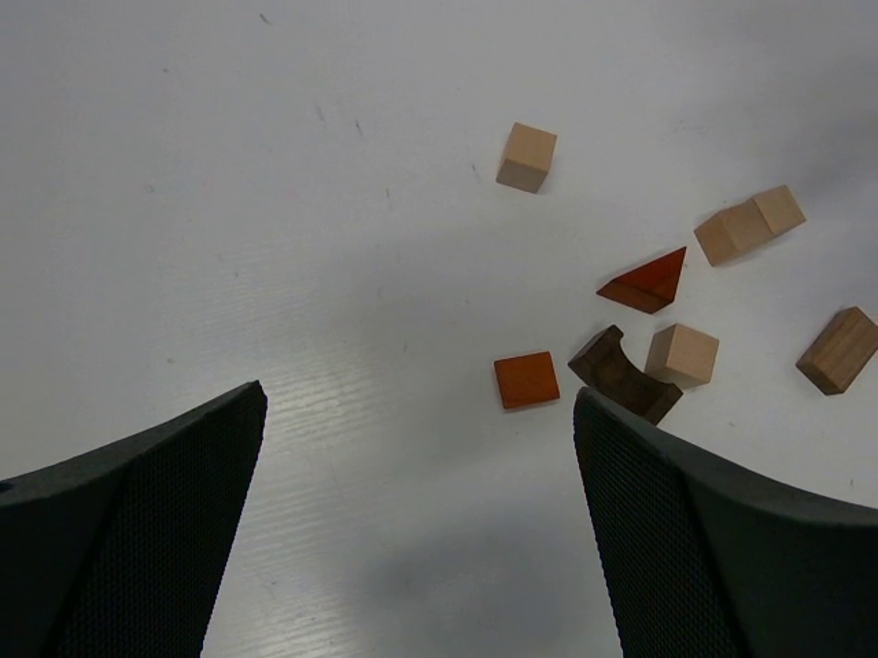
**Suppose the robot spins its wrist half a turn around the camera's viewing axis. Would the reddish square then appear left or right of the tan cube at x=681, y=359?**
Right.

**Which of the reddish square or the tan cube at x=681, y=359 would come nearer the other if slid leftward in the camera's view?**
The tan cube.

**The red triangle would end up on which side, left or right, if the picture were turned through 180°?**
Left.

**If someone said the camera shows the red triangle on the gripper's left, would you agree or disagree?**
Disagree.

